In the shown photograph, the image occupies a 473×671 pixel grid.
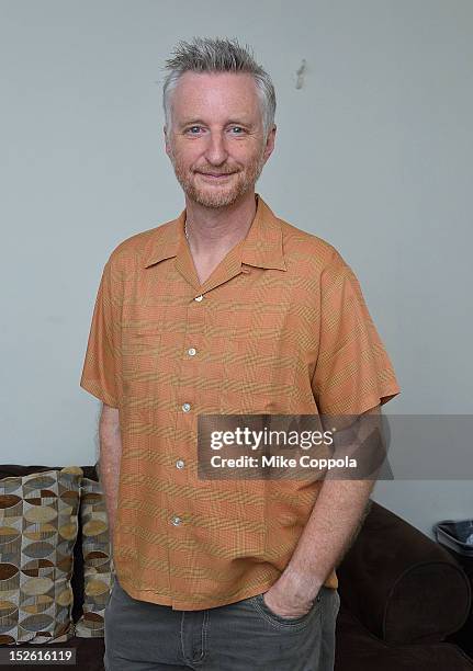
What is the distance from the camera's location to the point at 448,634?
7.88 feet

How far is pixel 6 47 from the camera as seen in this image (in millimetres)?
2805

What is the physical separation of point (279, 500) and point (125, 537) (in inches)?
11.8

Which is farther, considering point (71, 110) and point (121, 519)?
point (71, 110)

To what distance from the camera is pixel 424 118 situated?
3.02 m

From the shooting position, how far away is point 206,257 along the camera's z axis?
5.30 feet

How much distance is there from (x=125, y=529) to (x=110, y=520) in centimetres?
19

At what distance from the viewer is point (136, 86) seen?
9.41 feet

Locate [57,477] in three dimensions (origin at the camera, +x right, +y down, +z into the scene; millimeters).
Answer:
(-545, 433, 2666)

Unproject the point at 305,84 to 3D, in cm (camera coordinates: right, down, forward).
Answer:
(23, -84, 294)

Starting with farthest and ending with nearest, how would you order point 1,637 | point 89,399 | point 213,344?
point 89,399 → point 1,637 → point 213,344

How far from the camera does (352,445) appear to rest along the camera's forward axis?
5.09 ft

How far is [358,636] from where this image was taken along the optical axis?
245cm

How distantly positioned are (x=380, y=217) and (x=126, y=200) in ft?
2.85

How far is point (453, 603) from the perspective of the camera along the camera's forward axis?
236 centimetres

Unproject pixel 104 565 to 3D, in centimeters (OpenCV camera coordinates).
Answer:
(-40, 69, 263)

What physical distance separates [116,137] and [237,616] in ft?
5.96

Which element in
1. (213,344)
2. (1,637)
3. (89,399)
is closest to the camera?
(213,344)

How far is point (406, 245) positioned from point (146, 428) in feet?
5.63

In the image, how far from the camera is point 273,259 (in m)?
1.56

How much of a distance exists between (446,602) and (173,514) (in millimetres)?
1147

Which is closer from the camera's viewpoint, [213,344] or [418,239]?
[213,344]
